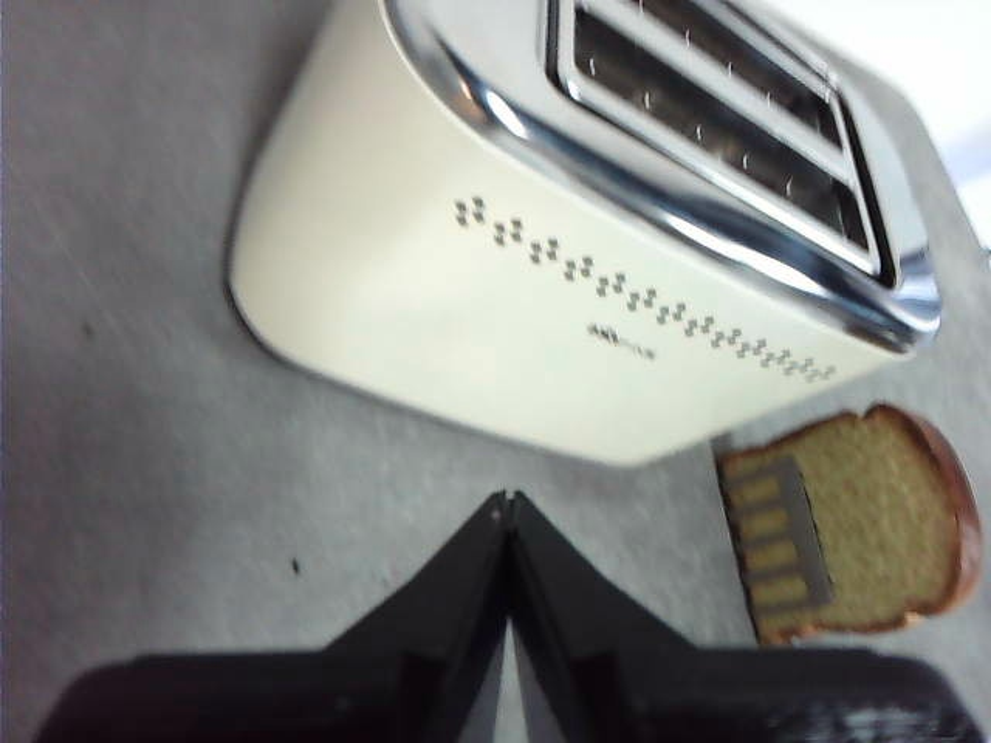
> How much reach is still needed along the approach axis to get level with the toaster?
90 mm.
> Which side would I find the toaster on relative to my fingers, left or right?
Right.
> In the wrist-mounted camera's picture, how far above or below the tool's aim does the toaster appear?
Up by 39 mm.
